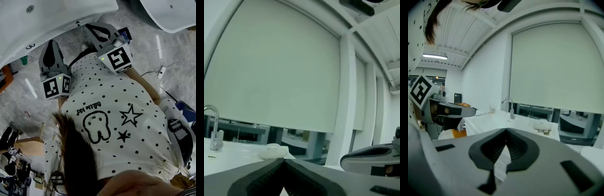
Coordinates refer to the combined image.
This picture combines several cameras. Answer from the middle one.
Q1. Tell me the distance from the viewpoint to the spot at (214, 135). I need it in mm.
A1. The spot at (214, 135) lies at roughly 364 millimetres from the camera.

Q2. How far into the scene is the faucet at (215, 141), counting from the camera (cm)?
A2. The faucet at (215, 141) sits 35.1 centimetres from the camera.

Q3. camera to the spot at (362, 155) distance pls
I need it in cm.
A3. From the viewpoint of this photo, the spot at (362, 155) is 15.3 centimetres away.

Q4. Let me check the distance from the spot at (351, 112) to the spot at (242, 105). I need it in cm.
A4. The segment joining the spot at (351, 112) and the spot at (242, 105) has a length of 133.2 centimetres.

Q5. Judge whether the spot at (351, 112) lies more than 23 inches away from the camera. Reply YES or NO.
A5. YES.

